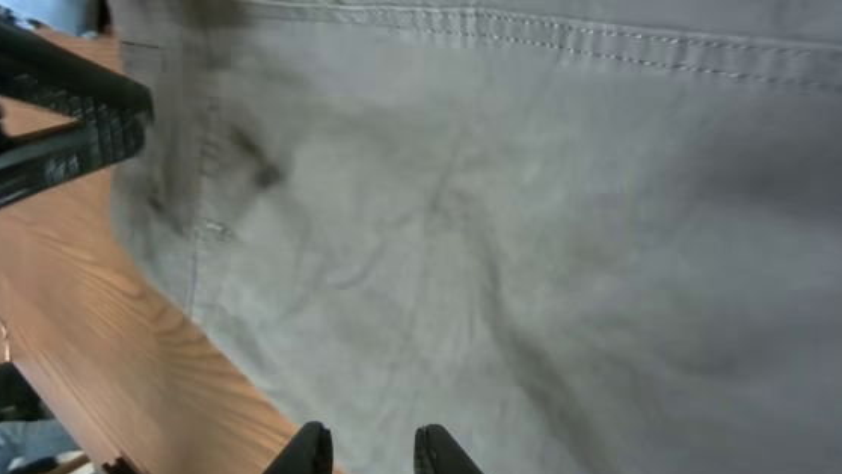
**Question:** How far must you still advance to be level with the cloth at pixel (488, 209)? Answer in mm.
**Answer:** about 110 mm

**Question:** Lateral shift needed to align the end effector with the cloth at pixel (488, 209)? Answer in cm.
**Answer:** right by 4.4 cm

